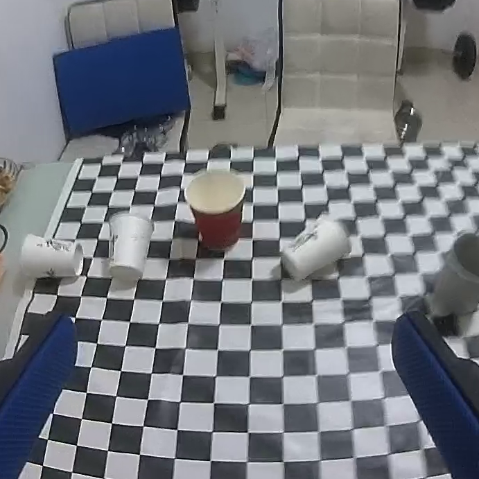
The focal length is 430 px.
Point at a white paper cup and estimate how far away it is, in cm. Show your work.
Position in the image: (323, 242)
Edge pixels: (282, 265), (344, 230)
Span in the image = sqrt((344 - 282)**2 + (265 - 230)**2) = 71 px
Physical span ~ 10.1 cm
Distance from the camera = focal length * physical span / span in the image = 430 * 10.1 / 71 = 61.2 cm
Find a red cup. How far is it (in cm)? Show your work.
Position in the image: (215, 195)
Edge pixels: (209, 247), (217, 170)
Span in the image = sqrt((217 - 209)**2 + (247 - 170)**2) = 77 px
Physical span ~ 11.9 cm
Distance from the camera = focal length * physical span / span in the image = 430 * 11.9 / 77 = 66.5 cm
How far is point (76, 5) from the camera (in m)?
1.320
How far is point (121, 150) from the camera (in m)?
1.329
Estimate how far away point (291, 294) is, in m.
0.600
